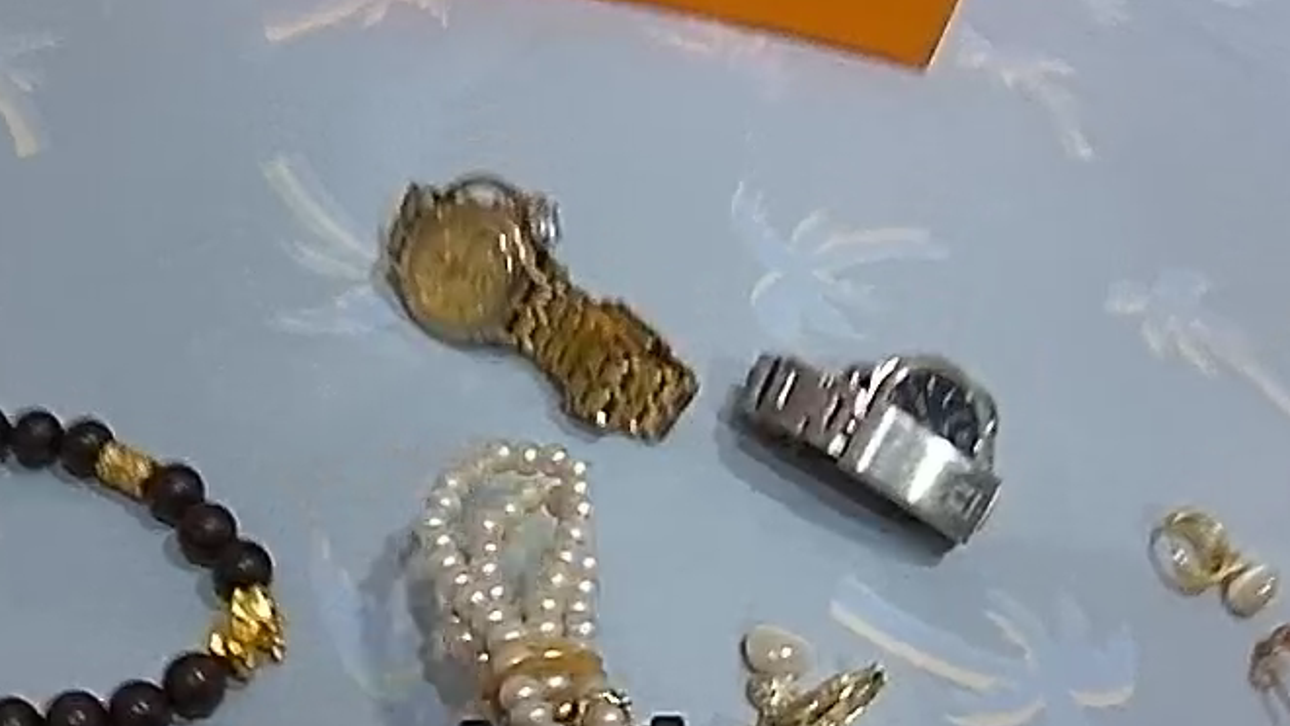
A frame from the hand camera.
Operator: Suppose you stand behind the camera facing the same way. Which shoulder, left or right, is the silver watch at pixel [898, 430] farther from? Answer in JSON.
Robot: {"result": "left"}
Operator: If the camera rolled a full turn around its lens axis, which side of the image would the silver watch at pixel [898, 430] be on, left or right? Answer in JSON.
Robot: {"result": "right"}
